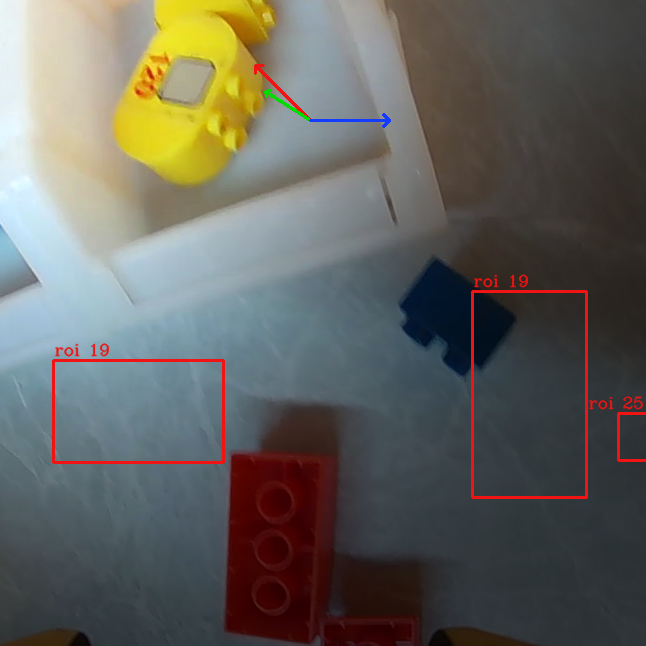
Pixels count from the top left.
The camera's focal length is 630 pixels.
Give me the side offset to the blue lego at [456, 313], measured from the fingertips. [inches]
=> 2.4 in to the right.
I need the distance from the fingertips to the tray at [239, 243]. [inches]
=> About 5.1 in.
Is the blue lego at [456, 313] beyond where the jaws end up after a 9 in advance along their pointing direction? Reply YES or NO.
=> NO.
